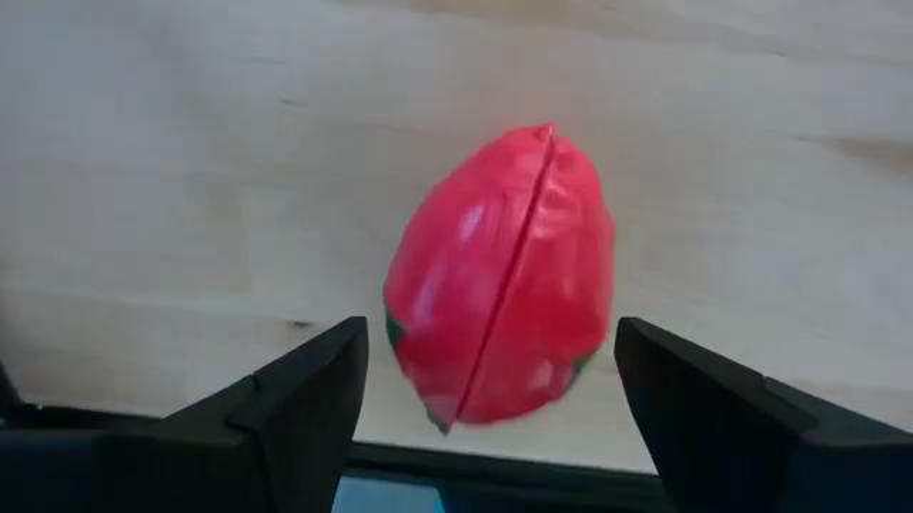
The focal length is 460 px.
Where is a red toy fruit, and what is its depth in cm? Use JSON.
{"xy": [498, 271], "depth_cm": 8.2}
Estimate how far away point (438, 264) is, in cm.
8.7
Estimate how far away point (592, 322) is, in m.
0.089
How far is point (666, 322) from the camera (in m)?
0.137
